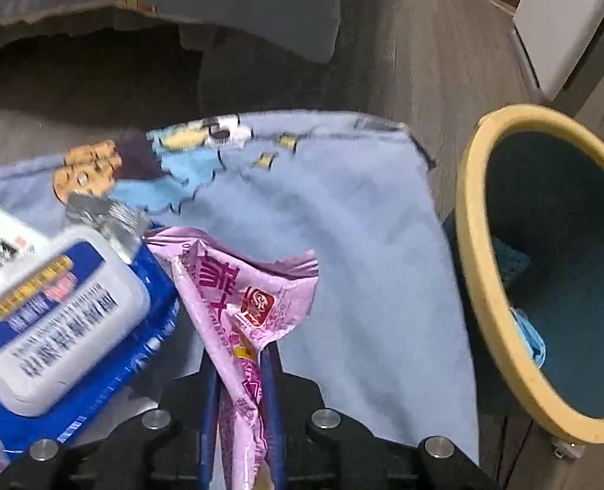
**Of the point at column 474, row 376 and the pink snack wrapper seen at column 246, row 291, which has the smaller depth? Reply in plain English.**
Should be the pink snack wrapper seen at column 246, row 291.

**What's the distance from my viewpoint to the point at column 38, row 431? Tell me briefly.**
About 4.3 inches.

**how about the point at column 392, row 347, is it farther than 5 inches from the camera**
yes

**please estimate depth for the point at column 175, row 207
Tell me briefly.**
Approximately 8.3 inches.

